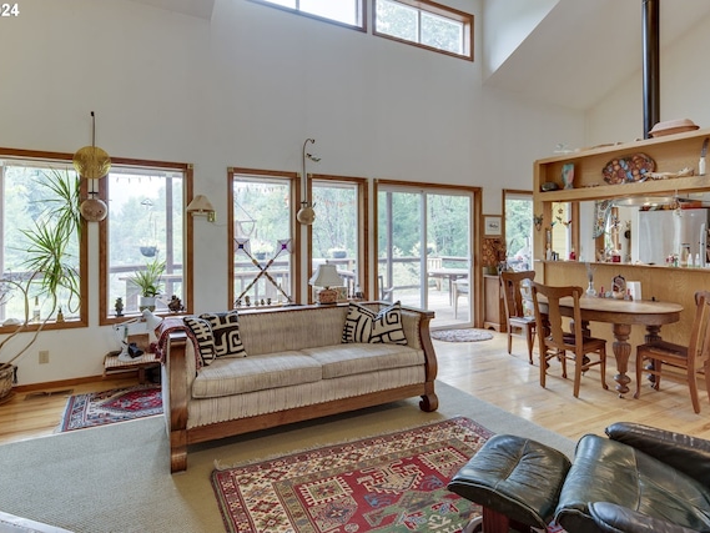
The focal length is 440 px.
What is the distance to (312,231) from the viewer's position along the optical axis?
5568 millimetres

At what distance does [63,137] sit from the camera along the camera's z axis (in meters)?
4.23

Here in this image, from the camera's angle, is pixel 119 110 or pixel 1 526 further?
pixel 119 110

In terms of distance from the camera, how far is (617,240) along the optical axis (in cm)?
745

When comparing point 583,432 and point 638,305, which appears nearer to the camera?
point 583,432

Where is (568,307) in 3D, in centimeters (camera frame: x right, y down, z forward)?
(199, 38, 409)

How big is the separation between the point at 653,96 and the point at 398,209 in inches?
131

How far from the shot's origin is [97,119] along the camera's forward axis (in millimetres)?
4353

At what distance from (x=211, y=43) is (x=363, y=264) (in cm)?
313

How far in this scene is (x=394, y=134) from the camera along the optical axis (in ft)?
19.9

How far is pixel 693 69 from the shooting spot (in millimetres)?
6483

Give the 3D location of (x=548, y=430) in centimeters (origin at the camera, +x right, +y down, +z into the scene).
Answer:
(138, 117, 314)

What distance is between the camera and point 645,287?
459 centimetres

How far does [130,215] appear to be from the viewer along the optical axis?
4655 mm

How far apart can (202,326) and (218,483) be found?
112 centimetres

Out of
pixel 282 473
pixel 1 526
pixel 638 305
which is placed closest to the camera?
pixel 1 526

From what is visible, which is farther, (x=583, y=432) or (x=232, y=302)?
(x=232, y=302)

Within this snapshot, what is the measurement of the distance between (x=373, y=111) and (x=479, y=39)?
2378 millimetres

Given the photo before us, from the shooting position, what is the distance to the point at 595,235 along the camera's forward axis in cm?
754

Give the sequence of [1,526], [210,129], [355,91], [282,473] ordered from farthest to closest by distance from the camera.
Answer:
1. [355,91]
2. [210,129]
3. [282,473]
4. [1,526]

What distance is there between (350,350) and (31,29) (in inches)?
162

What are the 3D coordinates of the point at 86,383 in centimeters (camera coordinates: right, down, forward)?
(-260, 114, 434)

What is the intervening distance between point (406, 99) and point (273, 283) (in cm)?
313
